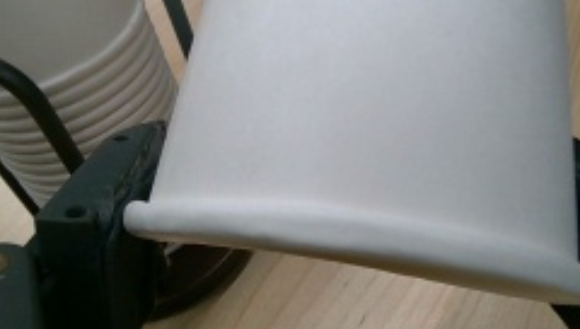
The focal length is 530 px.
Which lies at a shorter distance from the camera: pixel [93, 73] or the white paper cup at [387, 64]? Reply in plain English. Closer: the white paper cup at [387, 64]
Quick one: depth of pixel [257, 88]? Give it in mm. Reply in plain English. I'd estimate 69 millimeters.
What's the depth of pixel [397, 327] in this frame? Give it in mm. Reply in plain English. Estimated at 202 millimeters.
